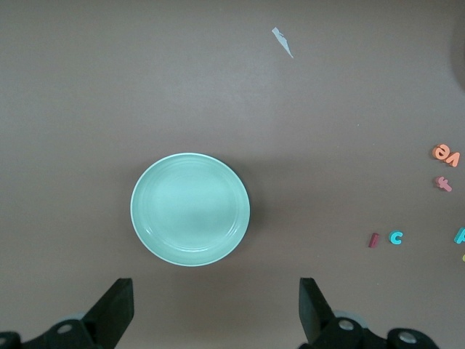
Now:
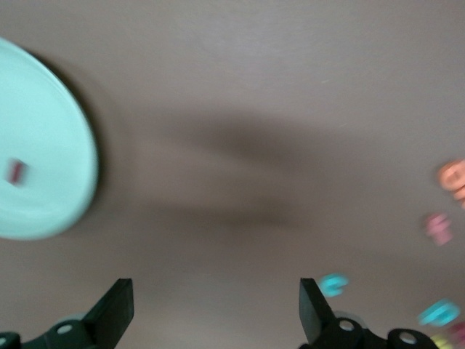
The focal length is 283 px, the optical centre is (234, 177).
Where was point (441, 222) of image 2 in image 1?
[444, 179]
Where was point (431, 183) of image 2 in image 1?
[431, 158]
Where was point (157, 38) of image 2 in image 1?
[267, 128]
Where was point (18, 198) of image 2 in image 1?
[199, 241]
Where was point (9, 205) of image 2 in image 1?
[194, 247]
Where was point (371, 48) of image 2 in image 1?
[377, 101]
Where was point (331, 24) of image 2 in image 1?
[354, 96]
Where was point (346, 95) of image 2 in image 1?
[372, 127]
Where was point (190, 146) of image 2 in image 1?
[296, 179]
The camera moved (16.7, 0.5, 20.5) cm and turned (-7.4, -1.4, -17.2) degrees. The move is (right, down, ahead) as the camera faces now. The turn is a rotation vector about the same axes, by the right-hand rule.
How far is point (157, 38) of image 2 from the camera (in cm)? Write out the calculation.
Match in image 1: (267, 128)
Lens distortion: small
With the camera's turn undone = (267, 128) rotated by (7.4, 1.4, 17.2) degrees = (294, 103)
Disparity in x = 294 - 157 = 137 px
Pixels from centre = 294 - 234 = 60 px
Depth = (focal length × move right - pixels from centre × move ahead) / disparity = (283 × 16.7 - 60 × 20.5) / 137 = (4726.1 - 1230) / 137 = 3496.1 / 137 = 25.5 cm
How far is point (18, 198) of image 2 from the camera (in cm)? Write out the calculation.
Match in image 1: (199, 241)
Lens distortion: small
With the camera's turn undone = (199, 241) rotated by (7.4, 1.4, 17.2) degrees = (195, 192)
Disparity in x = 195 - 18 = 177 px
Pixels from centre = 195 - 234 = -39 px
Depth = (focal length × move right - pixels from centre × move ahead) / disparity = (283 × 16.7 - (-39) × 20.5) / 177 = (4726.1 - (-799.5)) / 177 = 5525.6 / 177 = 31.2 cm
